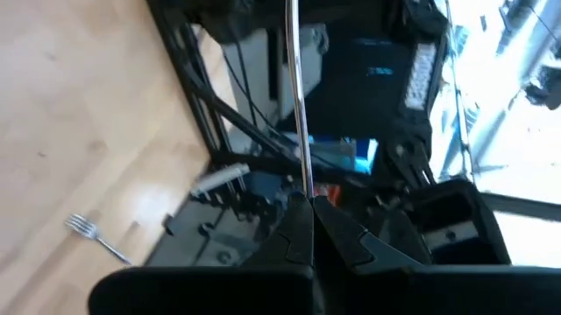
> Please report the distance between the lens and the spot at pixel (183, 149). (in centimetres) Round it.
62 centimetres
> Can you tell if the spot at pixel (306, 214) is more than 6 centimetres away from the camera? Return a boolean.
true
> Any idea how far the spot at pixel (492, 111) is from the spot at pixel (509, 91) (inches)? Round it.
12 inches
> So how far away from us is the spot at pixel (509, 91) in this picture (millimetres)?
3503 millimetres
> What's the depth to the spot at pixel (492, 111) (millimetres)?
3579 millimetres
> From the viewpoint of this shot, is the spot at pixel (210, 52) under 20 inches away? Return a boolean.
false
